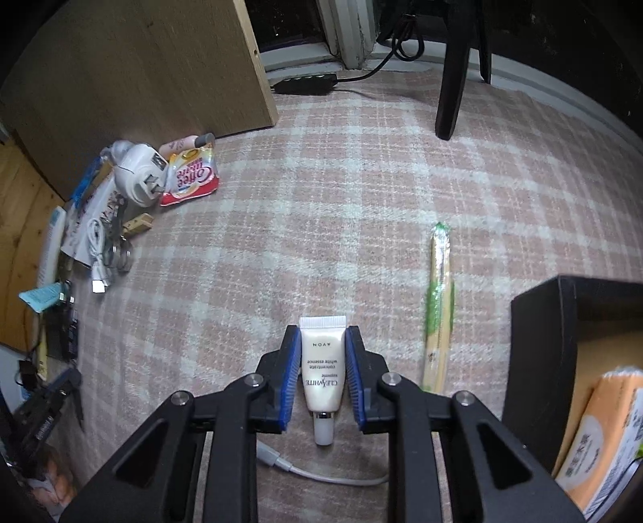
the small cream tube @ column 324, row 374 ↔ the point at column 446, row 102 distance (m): 0.20
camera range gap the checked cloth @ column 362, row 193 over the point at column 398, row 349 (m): 0.03
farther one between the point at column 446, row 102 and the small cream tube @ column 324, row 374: point at column 446, row 102
